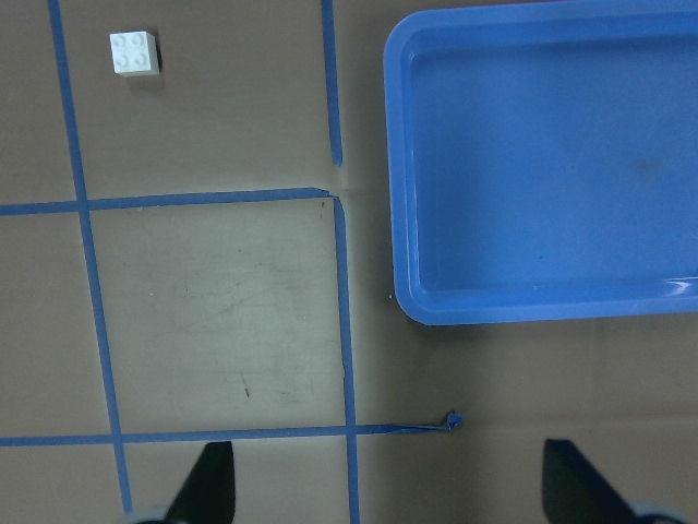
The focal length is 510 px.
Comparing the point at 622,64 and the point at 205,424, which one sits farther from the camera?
the point at 205,424

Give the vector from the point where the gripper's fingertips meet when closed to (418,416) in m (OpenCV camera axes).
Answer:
(0.054, 0.096, 0.349)

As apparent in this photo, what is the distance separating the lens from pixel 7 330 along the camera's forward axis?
0.50 m

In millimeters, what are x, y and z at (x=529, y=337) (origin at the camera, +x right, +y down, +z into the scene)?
(172, 72, 491)

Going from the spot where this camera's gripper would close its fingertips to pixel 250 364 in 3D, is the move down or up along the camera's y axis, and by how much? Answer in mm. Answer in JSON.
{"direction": "down", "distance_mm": 42}

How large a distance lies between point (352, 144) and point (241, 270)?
15.8 centimetres

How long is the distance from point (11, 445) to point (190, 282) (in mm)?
265

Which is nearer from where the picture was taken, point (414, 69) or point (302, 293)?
point (414, 69)

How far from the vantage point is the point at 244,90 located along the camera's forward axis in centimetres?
45.3

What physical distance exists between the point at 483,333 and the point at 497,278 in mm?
56

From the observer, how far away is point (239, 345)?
1.634 feet

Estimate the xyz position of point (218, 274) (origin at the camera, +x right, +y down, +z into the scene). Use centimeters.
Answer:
(-12.8, 1.0, 48.5)

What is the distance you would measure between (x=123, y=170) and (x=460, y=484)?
454 mm

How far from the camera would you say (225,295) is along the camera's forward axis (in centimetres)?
48.9

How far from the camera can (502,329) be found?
490 millimetres

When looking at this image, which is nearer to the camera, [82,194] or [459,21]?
[459,21]

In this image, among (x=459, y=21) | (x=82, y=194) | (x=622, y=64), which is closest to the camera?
(x=459, y=21)

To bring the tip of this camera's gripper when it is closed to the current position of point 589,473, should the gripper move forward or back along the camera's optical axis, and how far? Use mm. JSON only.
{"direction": "back", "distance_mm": 37}

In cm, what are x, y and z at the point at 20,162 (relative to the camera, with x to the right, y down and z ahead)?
(-30.8, -9.5, 46.8)

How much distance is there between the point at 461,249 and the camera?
47.5 cm

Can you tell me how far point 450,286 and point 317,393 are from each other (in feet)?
0.56

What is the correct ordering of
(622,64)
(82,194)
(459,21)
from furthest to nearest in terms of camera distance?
1. (82,194)
2. (622,64)
3. (459,21)

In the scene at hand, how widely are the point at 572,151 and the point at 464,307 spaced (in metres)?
0.17

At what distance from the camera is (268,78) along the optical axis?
0.45 metres

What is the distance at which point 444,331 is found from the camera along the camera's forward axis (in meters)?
0.49

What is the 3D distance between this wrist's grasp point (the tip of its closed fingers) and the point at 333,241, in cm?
32.8

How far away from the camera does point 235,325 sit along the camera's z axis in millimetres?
494
